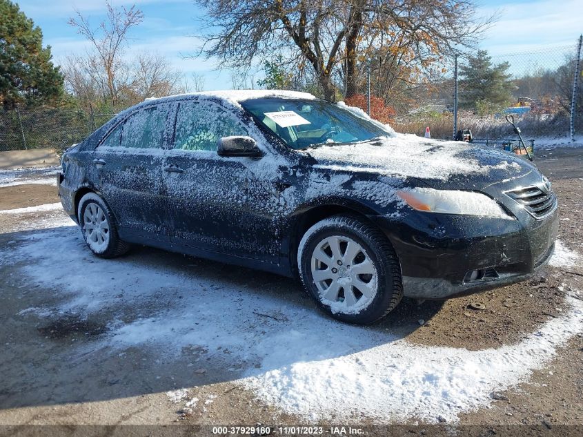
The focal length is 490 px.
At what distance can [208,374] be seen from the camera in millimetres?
2859

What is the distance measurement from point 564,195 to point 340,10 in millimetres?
9213

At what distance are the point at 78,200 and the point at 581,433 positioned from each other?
5073 millimetres

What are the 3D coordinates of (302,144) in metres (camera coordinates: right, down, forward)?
(0.08, -0.56, 3.73)

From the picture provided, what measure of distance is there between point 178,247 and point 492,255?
265 centimetres

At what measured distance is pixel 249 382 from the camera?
276 cm

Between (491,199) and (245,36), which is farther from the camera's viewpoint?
(245,36)

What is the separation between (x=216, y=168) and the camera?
156 inches

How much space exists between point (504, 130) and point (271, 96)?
45.1 feet

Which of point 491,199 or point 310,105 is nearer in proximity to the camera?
point 491,199

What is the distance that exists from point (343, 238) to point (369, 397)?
108 centimetres

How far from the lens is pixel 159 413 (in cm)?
251

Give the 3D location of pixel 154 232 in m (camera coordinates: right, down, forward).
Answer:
(-1.27, 0.13, 4.57)

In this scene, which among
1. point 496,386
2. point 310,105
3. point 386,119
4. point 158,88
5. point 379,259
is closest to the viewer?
point 496,386

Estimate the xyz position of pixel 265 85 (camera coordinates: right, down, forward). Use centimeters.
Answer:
(-84, -438, 1628)

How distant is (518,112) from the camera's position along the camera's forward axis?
71.4ft

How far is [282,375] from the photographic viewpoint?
9.18 ft

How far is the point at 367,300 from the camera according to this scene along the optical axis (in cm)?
323

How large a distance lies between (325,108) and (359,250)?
6.07ft

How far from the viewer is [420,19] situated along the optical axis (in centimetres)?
1435

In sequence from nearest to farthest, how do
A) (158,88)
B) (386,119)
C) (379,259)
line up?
(379,259) < (386,119) < (158,88)

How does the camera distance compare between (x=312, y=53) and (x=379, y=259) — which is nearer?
(x=379, y=259)

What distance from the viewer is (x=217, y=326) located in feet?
11.4
